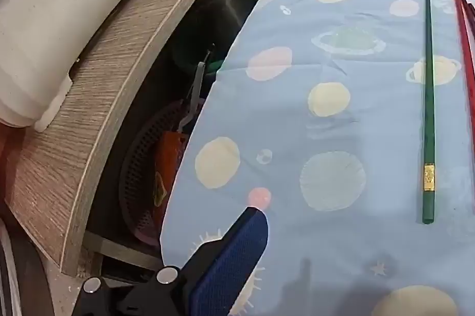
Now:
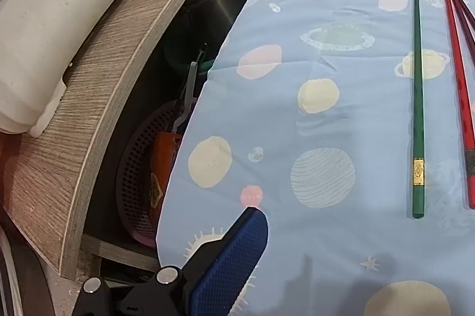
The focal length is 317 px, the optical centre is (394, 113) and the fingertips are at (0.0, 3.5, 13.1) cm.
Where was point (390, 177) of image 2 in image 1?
[399, 182]
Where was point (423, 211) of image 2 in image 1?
[433, 217]
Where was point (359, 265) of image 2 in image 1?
[367, 269]
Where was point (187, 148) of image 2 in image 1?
[194, 148]
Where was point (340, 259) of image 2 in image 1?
[347, 263]
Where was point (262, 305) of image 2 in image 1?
[264, 308]
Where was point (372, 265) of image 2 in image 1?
[380, 270]
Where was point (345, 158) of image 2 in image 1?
[355, 162]
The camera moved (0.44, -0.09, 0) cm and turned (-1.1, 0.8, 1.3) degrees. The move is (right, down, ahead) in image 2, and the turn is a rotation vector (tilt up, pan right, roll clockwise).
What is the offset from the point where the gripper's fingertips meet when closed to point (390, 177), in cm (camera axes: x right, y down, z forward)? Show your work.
In image 1: (399, 182)
Lens distortion: small
With the camera's turn undone = (399, 182) rotated by (1.1, -0.8, -1.3) degrees = (396, 176)
Disparity in x = 396 - 390 = 6 px, too small to triangulate
Depth by eye: about 20.9 cm
Right of the camera = (x - centre x) * depth / focal length = (390 - 394) * 20.9 / 317 = -0.3 cm
Down from the camera = (y - centre y) * depth / focal length = (177 - 113) * 20.9 / 317 = 4.2 cm
Offset = (right, down, depth) - fingertips = (-0.3, 4.2, 20.9) - (0.0, 3.5, 13.1) = (-0.3, 0.7, 7.8) cm
If I closed now, would that point be between the fingertips? no
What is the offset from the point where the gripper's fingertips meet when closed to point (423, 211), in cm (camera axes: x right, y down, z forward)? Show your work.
In image 1: (433, 217)
Lens distortion: small
With the camera's turn undone = (433, 217) rotated by (1.1, -0.8, -1.3) degrees = (431, 209)
Disparity in x = 431 - 423 = 8 px, too small to triangulate
Depth by eye: about 19.1 cm
Right of the camera: about 1.8 cm
Down from the camera: about 6.1 cm
Offset = (right, down, depth) - fingertips = (1.8, 6.1, 19.1) - (0.0, 3.5, 13.1) = (1.8, 2.6, 6.0) cm
If I closed now, would that point be between the fingertips? no
